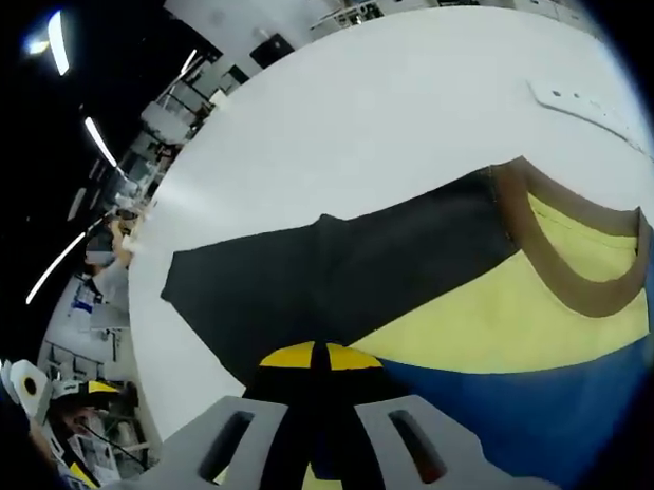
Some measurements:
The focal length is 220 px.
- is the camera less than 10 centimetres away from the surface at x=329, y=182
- No
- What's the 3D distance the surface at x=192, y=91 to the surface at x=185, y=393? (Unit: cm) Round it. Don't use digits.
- Five hundred ninety-two centimetres
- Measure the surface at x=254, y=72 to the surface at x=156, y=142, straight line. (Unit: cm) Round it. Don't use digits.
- Three hundred forty-five centimetres
